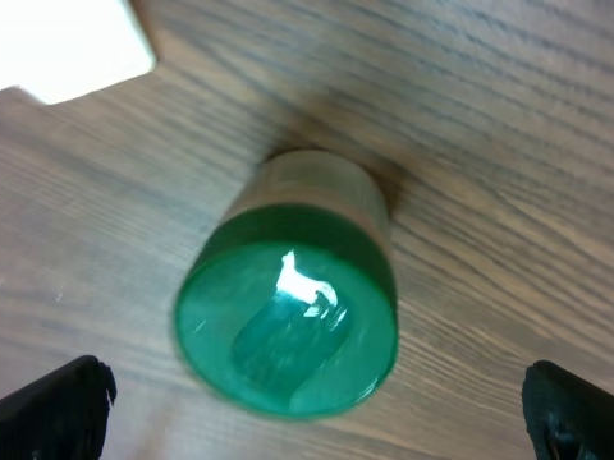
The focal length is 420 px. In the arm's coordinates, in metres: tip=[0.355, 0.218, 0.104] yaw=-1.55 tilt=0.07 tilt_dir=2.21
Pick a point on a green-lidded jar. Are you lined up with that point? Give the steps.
Green-lidded jar: pixel (287, 306)
Going straight down, the gripper lands at: (329, 322)
Offset right in the picture ≈ -0.012 m
Offset up in the picture ≈ 0.005 m
Picture right, in the arm's axes = (cos(yaw), sin(yaw)) = (cos(-1.55), sin(-1.55)) = (0.021, -1.000)
Picture up, in the arm's axes = (-sin(yaw), cos(yaw)) = (1.000, 0.021)
Move = offset right × picture right + offset up × picture up = -0.012 × (0.021, -1.000) + 0.005 × (1.000, 0.021) = (0.005, 0.012) m
Target = tip + move = (0.355, 0.218) + (0.005, 0.012) = (0.360, 0.230) m
Distance to move = √(0.005² + 0.012²) = 0.013 m
Lined up (within 0.02 m)? 0.013 < 0.02, so yes
